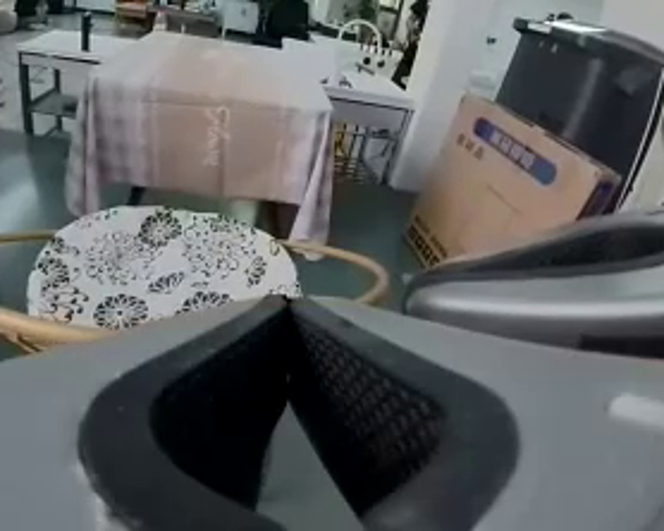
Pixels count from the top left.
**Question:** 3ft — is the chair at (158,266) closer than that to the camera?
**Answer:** Yes.

